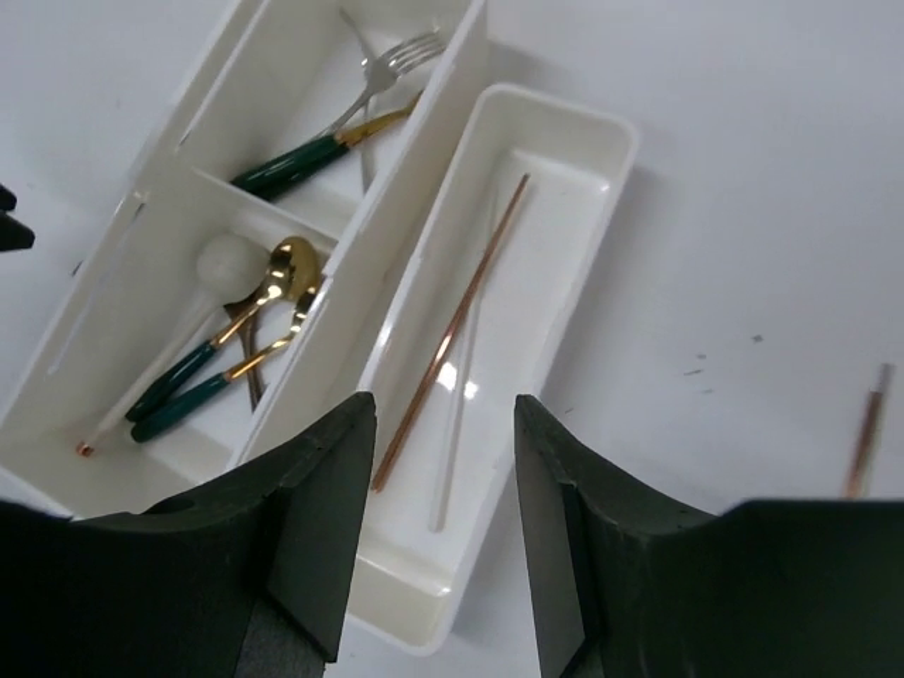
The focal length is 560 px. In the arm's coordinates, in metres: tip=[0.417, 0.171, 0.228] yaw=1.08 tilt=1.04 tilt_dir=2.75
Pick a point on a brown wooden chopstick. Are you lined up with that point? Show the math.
Brown wooden chopstick: at (397, 444)
Where the gripper would land, going straight down: (509, 417)
Offset right in the picture ≈ -0.072 m
Offset up in the picture ≈ -0.018 m
Picture right, in the arm's axes = (cos(yaw), sin(yaw)) = (cos(1.08), sin(1.08)) = (0.471, 0.882)
Picture up, in the arm's axes = (-sin(yaw), cos(yaw)) = (-0.882, 0.471)
Move = offset right × picture right + offset up × picture up = -0.072 × (0.471, 0.882) + (-0.018) × (-0.882, 0.471) = (-0.018, -0.072) m
New position = tip + move = (0.417, 0.171) + (-0.018, -0.072) = (0.399, 0.099) m
Distance to move = √((-0.018)² + (-0.072)²) = 0.074 m
Lined up (within 0.02 m)? 0.074 ≥ 0.02, so no
